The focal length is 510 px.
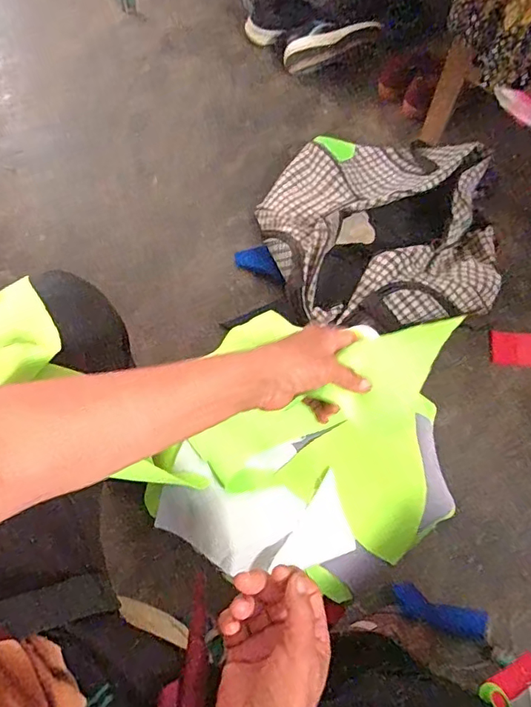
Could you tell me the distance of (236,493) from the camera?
21.84 inches

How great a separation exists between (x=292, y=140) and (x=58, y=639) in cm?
117.4

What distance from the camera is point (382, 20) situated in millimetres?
1246

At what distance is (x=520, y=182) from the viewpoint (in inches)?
41.74

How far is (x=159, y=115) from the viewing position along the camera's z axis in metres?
1.313

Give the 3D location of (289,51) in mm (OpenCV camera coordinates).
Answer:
(61, -771, 1311)

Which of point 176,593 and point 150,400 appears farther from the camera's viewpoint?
point 176,593

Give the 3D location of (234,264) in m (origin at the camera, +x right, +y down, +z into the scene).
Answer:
(-0.064, -0.185, 1.072)

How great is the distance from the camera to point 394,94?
1.239 m

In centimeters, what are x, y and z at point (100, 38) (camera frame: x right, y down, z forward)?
(-44.4, -84.8, 138.4)

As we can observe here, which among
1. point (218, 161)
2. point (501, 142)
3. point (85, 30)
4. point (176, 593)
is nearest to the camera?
point (176, 593)

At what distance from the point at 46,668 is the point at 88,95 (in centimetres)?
135.1

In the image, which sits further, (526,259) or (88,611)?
(526,259)

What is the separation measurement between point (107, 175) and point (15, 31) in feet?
1.926

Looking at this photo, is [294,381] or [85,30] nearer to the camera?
[294,381]

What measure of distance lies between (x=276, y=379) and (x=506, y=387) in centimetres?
72.3

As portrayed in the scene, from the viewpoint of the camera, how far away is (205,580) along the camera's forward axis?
0.549 m

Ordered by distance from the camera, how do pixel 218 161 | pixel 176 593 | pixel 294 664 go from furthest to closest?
pixel 218 161 → pixel 176 593 → pixel 294 664

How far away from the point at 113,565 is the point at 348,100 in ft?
3.896

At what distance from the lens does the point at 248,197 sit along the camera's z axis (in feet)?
3.763

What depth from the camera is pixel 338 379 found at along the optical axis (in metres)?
0.450

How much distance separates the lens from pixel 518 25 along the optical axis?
81.2 cm

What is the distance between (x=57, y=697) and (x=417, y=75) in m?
1.326
